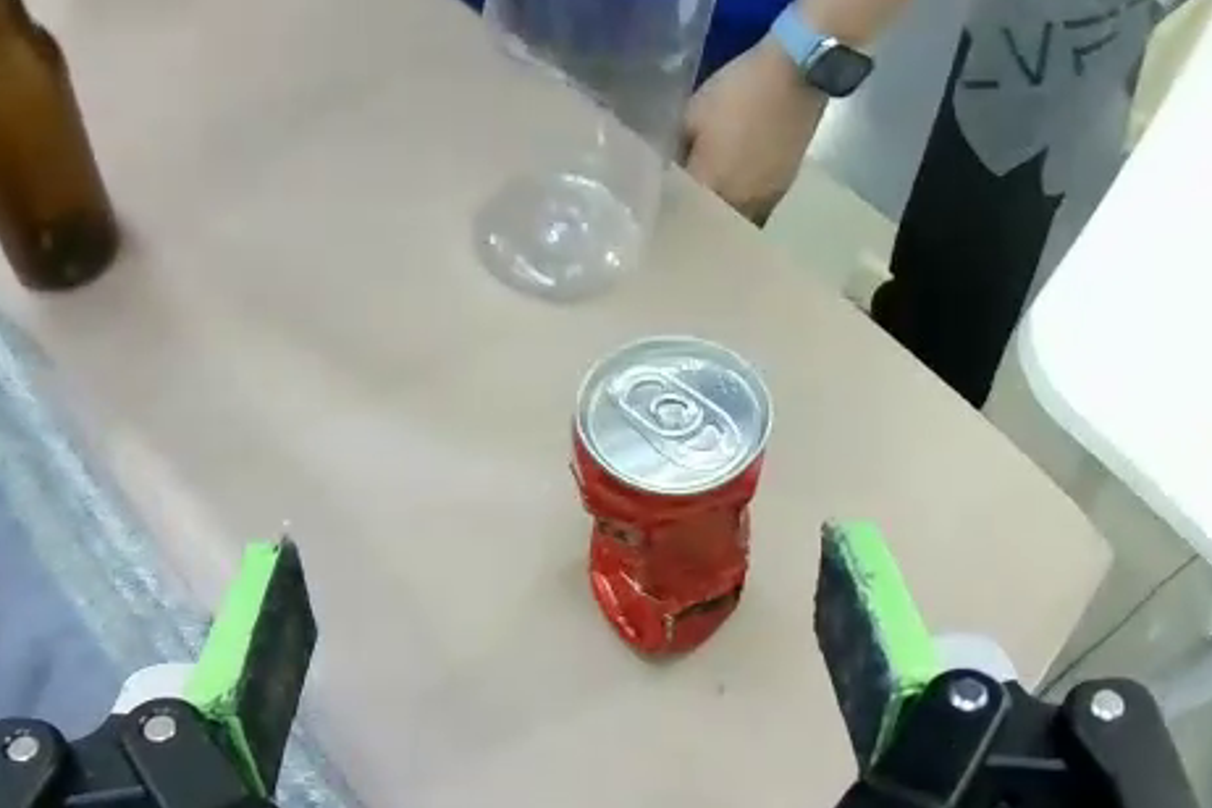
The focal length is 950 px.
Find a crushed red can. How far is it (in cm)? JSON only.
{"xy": [672, 491], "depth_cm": 22.8}
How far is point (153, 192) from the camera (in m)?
0.428
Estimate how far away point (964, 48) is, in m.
1.143
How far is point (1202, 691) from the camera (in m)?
0.507
